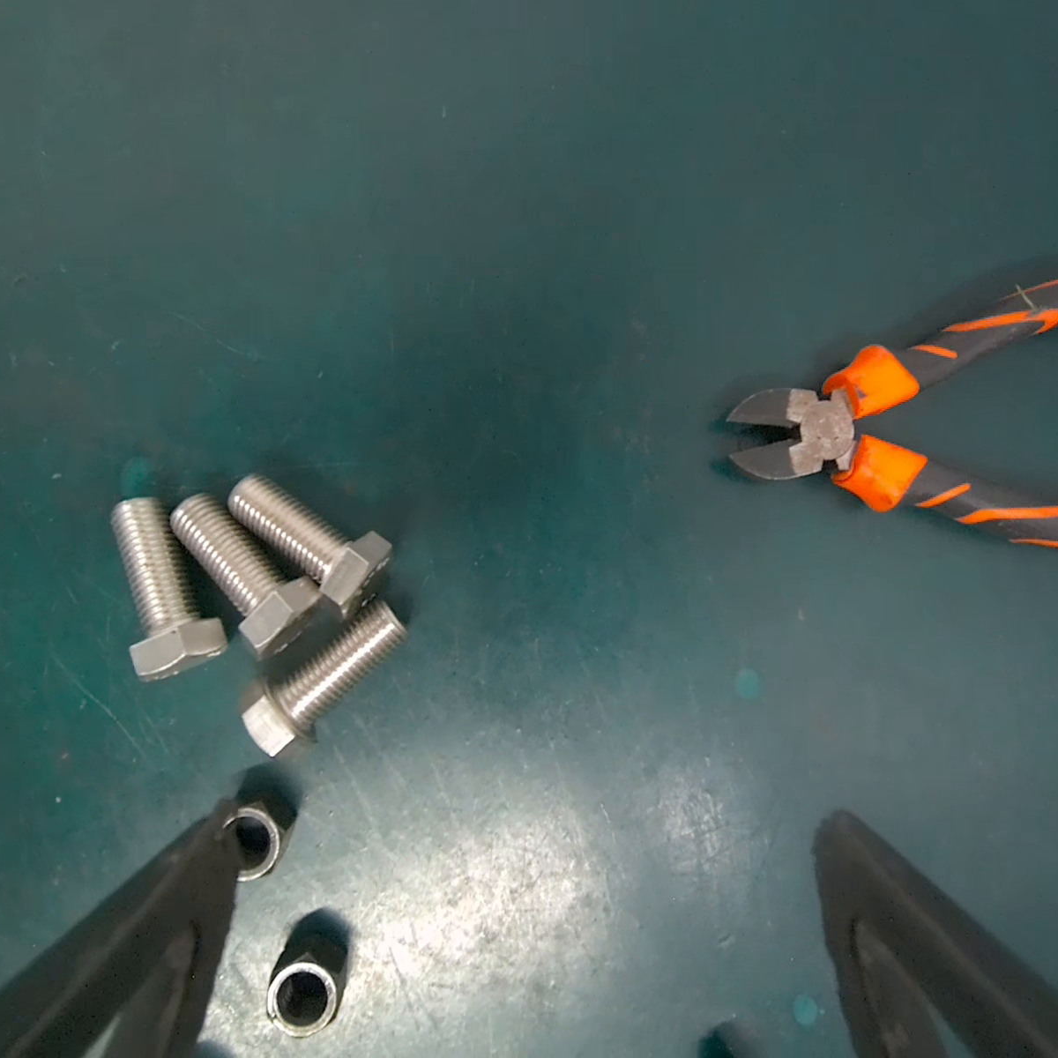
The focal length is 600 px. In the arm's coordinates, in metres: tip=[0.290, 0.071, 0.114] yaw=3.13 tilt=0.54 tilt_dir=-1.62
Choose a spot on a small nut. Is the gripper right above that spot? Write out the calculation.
Small nut: at (253, 838)
Where the gripper would land: (510, 697)
Gap right in the image ~ -0.083 m
Gap up in the image ~ -0.041 m
Image right, in the arm's axes = (cos(yaw), sin(yaw)) = (cos(3.13), sin(3.13)) = (-1.000, 0.012)
Image up, in the arm's axes = (-sin(yaw), cos(yaw)) = (-0.012, -1.000)
Move = gap right * image right + gap up * image up = -0.083 * (-1.000, 0.012) + (-0.041) * (-0.012, -1.000) = (0.083, 0.040) m
New position = tip + move = (0.290, 0.071) + (0.083, 0.040) = (0.373, 0.111) m
Distance to move = sqrt(0.083**2 + 0.040**2) = 0.092 m
Lined up (within 0.02 m)? 0.092 >= 0.02, so no
